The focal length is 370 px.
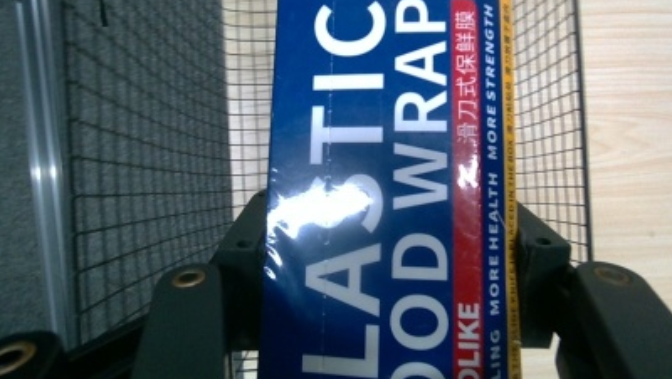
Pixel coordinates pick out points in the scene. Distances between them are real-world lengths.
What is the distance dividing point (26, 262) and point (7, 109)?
462 mm

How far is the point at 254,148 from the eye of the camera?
355 millimetres

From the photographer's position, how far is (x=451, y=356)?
0.068 meters

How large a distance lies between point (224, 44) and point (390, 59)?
32.1 centimetres

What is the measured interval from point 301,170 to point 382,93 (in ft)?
0.076

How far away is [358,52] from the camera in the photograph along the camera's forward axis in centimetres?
7.7

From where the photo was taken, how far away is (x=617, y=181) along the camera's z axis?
13.73 inches

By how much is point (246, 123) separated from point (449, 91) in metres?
0.305

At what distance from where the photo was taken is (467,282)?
6.9 cm

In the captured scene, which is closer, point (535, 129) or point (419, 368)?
point (419, 368)

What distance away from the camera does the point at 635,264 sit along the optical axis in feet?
1.142

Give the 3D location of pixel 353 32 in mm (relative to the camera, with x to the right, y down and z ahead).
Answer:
(4, -33, 77)

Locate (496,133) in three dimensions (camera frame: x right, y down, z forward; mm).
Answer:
(32, -11, 72)

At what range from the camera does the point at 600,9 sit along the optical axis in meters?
0.349

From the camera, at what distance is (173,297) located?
6.3 centimetres

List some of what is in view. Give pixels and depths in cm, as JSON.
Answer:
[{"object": "box", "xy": [382, 188], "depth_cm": 7.3}]

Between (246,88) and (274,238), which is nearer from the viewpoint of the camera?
(274,238)
